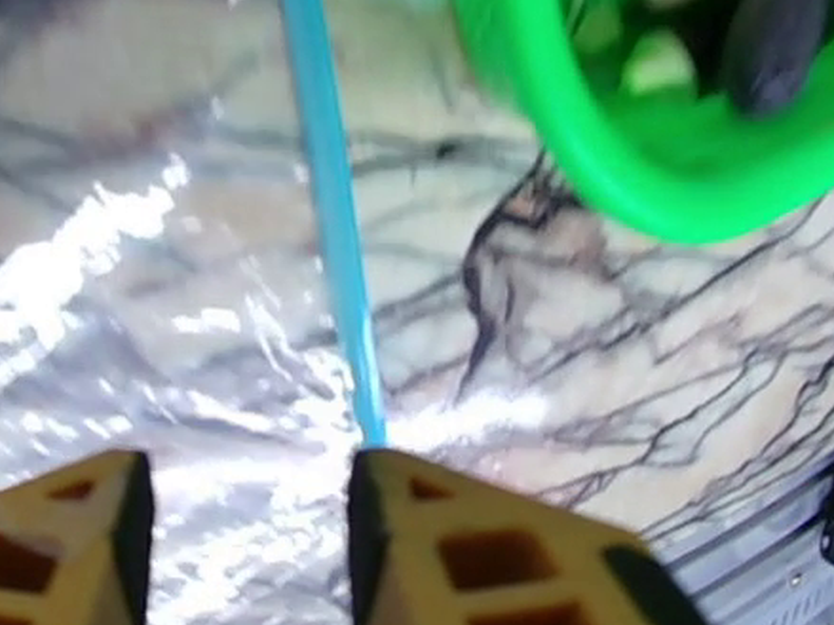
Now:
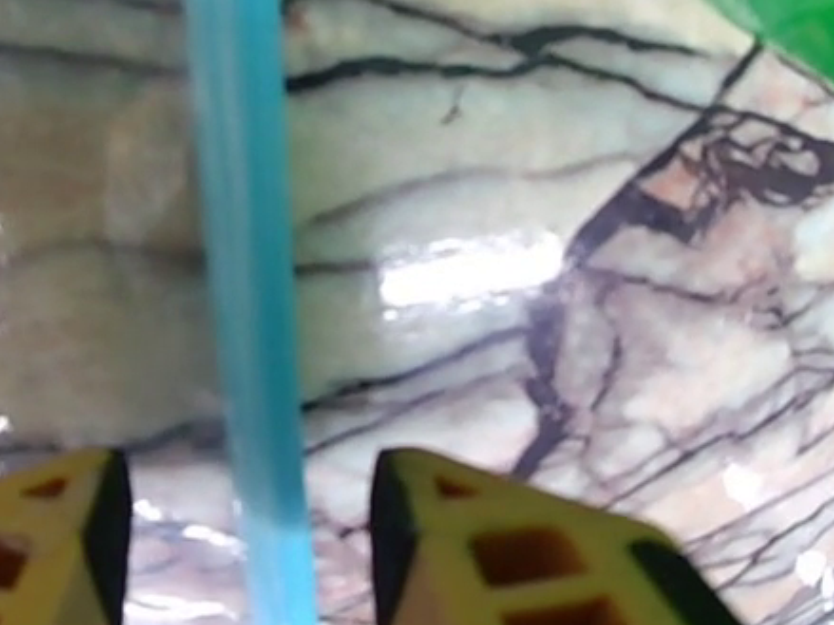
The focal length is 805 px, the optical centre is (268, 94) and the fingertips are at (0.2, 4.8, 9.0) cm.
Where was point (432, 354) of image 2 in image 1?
[418, 289]
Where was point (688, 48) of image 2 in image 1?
[517, 142]
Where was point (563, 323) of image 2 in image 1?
[479, 274]
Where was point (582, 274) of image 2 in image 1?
[483, 250]
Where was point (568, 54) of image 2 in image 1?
[459, 152]
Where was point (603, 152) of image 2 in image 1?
[483, 191]
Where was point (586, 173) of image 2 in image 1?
[476, 201]
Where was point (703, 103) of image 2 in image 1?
[530, 165]
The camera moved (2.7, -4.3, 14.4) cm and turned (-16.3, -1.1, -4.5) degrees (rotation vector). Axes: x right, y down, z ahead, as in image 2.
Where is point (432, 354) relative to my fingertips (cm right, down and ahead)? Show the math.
Match in image 1: (418, 289)
Lens distortion: small
Corrected for the turn = (418, 289) rotated by (16.3, 1.1, 4.5) degrees = (423, 68)
Disparity in y = 68 − 354 = -286 px
Pixels from centre = 68 − 94 = -26 px
Depth = (focal length × move down − pixels from centre × move ahead) / disparity = (805 × (-4.3) − (-26) × 14.4) / (-286) = (-3461.5 − (-374.4)) / (-286) = -3087.1 / (-286) = 10.8 cm
Right of the camera ≈ 2.3 cm
Down from the camera ≈ 3.7 cm
Offset = (right, down, depth) − fingertips = (2.3, 3.7, 10.8) − (0.2, 4.8, 9.0) = (2.1, -1.1, 1.8) cm
Would the fingertips close on that exact spot? no
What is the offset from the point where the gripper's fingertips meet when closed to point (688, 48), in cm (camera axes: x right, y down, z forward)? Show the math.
Match in image 1: (517, 142)
Lens distortion: too large to triangulate
Depth ≈ 10.6 cm
Right of the camera ≈ 6.2 cm
Down from the camera ≈ -0.7 cm
Offset = (right, down, depth) − fingertips = (6.2, -0.7, 10.6) − (0.2, 4.8, 9.0) = (6.0, -5.5, 1.6) cm
Would the fingertips close on that exact spot? no
